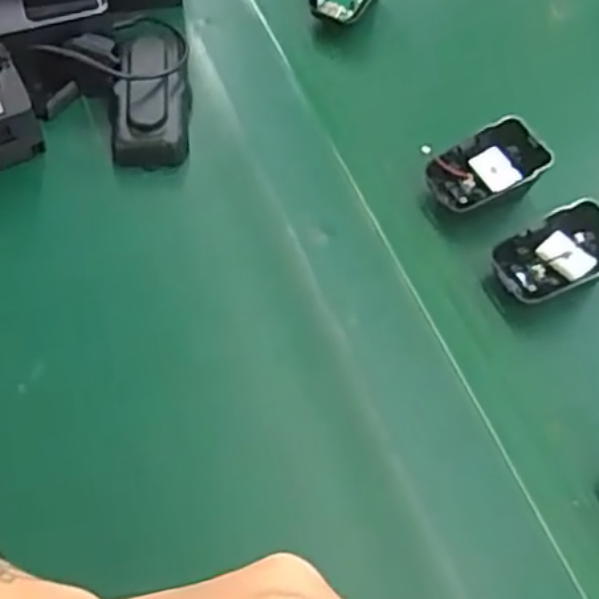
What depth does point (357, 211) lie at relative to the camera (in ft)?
1.602

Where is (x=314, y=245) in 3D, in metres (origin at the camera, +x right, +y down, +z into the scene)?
(0.008, -0.034, 0.485)

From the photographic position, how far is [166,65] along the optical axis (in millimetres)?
512

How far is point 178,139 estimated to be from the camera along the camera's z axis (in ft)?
1.648

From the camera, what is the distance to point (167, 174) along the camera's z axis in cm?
51.0

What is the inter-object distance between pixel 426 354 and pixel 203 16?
1.035 feet

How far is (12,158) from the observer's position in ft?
1.628

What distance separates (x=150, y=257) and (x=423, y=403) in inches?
7.22

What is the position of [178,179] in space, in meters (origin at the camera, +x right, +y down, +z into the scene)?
(-0.080, -0.079, 0.510)

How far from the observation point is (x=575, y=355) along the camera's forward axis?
0.481 meters

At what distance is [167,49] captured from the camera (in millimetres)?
531

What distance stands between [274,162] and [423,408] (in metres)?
0.188

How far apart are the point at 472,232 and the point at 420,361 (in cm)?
10.1

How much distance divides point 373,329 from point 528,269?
0.098m

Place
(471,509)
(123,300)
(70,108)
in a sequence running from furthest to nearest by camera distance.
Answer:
(70,108) > (123,300) > (471,509)

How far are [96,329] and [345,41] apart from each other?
30.7 centimetres

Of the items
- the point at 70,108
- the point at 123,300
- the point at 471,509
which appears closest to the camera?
the point at 471,509

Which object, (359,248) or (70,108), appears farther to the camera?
(70,108)

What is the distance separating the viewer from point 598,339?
48.7 cm

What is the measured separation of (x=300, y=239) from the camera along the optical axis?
48.6cm

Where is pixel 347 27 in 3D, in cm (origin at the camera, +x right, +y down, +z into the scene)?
(3.6, -20.8, 59.3)

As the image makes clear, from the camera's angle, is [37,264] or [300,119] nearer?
[37,264]
